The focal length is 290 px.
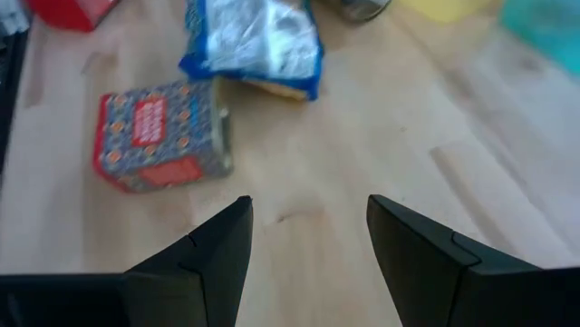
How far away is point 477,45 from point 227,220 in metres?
0.29

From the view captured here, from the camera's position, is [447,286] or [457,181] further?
[457,181]

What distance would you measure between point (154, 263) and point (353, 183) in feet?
0.55

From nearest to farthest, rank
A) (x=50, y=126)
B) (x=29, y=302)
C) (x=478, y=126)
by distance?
1. (x=29, y=302)
2. (x=478, y=126)
3. (x=50, y=126)

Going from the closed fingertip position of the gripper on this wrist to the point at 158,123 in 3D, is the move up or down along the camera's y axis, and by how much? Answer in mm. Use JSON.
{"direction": "up", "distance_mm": 44}

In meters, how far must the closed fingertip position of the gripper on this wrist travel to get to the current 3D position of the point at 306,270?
0.09

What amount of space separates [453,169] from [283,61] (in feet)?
0.50

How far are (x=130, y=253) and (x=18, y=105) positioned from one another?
20.0cm

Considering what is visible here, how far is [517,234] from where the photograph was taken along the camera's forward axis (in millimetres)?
185

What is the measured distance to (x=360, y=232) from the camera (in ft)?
0.63

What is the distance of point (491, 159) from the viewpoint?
0.694ft

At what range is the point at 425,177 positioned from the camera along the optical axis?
20.8cm

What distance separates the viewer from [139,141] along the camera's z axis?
189mm

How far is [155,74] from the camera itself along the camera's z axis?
28.0 cm

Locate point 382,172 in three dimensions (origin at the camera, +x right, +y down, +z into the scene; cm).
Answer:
(6.8, 0.8, 21.3)

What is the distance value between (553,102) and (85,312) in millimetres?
314

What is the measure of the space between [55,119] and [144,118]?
128 millimetres

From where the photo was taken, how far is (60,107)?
0.27 metres

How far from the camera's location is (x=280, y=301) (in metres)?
0.18

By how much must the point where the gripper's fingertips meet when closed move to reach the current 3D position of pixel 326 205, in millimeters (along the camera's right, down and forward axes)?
(16, 12, 94)

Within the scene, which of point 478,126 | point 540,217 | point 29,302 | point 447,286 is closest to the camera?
point 29,302

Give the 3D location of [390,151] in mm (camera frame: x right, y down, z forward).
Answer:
(76, -7, 221)

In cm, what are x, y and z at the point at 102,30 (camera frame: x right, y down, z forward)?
(-20.4, -14.3, 32.1)

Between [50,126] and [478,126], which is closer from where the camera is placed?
[478,126]

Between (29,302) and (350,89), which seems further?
(350,89)

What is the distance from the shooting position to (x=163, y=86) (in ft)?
0.69

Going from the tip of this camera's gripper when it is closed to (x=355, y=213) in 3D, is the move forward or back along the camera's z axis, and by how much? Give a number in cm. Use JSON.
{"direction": "forward", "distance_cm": 9.0}
